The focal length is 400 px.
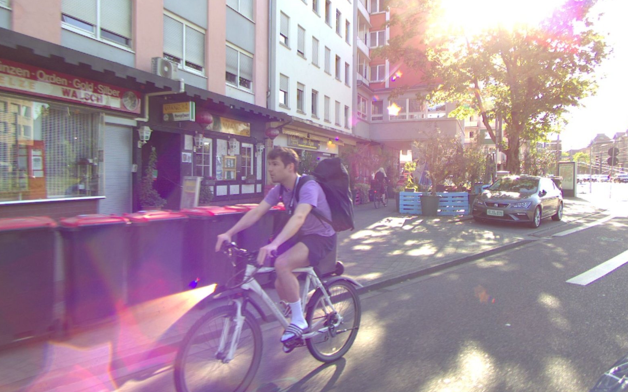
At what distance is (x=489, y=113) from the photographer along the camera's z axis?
20765mm

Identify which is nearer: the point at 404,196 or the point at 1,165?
the point at 1,165

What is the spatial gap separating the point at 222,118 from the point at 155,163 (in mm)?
3051

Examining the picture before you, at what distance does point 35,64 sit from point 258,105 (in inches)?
376

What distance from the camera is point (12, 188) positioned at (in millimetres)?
8340

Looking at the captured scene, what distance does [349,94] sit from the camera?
28636 mm

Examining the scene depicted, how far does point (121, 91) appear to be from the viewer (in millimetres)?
10304

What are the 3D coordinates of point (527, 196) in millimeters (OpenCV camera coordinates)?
(6026, -10, 11685)

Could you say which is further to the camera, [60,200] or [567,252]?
[60,200]

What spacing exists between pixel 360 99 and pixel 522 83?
1684 centimetres

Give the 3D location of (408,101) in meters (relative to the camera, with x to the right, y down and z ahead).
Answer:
(7.62, -7.41, 32.51)

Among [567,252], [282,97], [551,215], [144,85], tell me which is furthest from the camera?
[282,97]

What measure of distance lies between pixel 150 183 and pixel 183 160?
2115mm

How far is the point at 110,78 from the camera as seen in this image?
9.60 m

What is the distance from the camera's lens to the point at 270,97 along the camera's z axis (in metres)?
17.8

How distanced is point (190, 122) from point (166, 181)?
202 cm

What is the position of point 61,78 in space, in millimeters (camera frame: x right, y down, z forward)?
(-5769, -2569, 8779)

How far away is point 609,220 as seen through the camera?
43.7 feet

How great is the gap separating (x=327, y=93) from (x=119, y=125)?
15.8 metres

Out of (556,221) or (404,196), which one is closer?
(556,221)

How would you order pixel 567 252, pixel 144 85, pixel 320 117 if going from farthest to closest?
1. pixel 320 117
2. pixel 144 85
3. pixel 567 252

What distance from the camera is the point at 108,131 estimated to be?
34.0ft

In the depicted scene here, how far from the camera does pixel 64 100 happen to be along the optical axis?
355 inches
